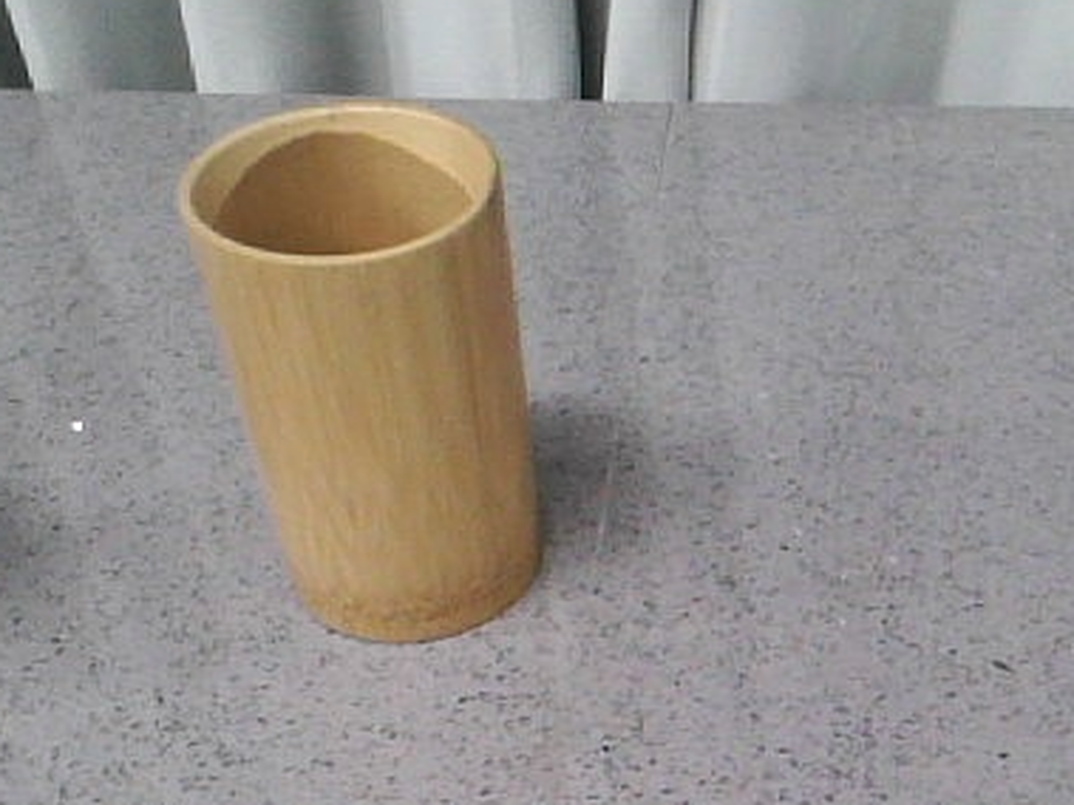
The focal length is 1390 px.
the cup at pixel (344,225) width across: 74 millimeters
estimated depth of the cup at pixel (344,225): 395 millimeters
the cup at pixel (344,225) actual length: 148 millimeters
